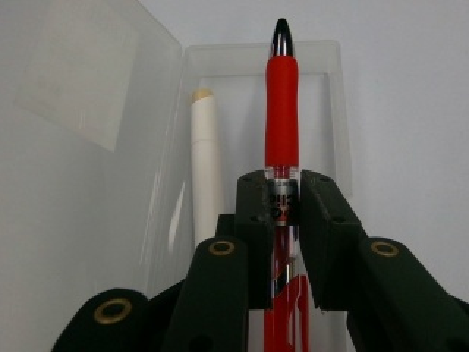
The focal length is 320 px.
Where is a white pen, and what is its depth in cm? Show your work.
Position in the image: (208, 191)
Endpoints: (192, 168), (220, 166)
Span in pixels = √((220 - 192)² + (168 - 166)²) = 28 px
Actual span ≈ 1.2 cm
Distance from the camera = focal length × actual span / span in pixels = 320 × 1.2 / 28 = 13.7 cm
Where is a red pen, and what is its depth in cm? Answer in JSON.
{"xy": [286, 319], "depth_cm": 8.9}
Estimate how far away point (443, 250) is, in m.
0.12
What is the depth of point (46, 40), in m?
0.10
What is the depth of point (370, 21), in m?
0.17
